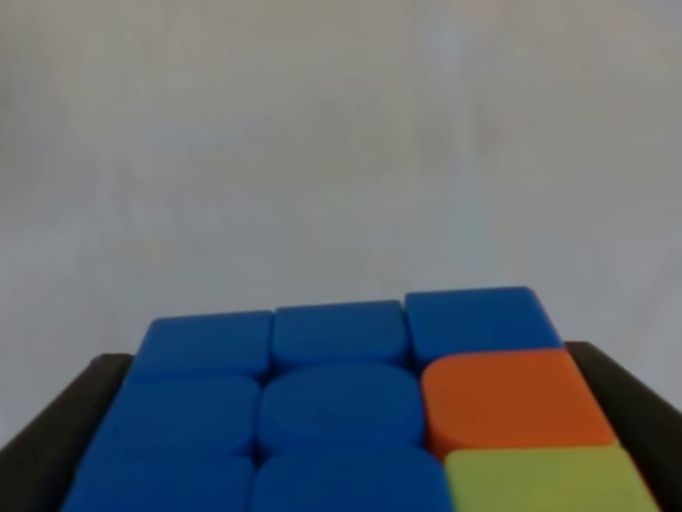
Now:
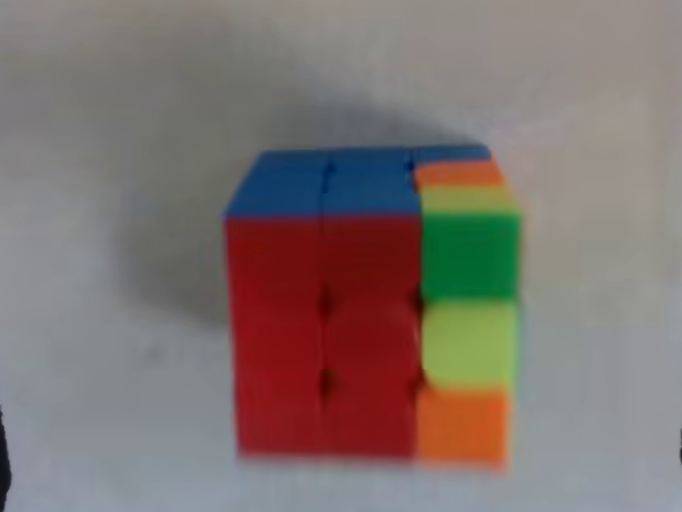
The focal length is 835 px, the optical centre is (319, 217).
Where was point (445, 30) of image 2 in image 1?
out of view
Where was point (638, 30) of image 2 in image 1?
out of view
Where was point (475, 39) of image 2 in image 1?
out of view
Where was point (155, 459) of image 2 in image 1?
[11, 194]
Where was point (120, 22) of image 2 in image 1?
out of view
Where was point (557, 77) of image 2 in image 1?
out of view
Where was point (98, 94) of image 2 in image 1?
out of view
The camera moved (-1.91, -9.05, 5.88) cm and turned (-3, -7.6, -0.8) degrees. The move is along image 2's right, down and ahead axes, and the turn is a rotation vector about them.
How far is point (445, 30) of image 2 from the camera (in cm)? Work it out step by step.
In image 1: out of view, so can't triangulate
Estimated depth ≈ 18.5 cm
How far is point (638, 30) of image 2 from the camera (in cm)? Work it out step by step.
In image 1: out of view, so can't triangulate
Estimated depth ≈ 18.3 cm
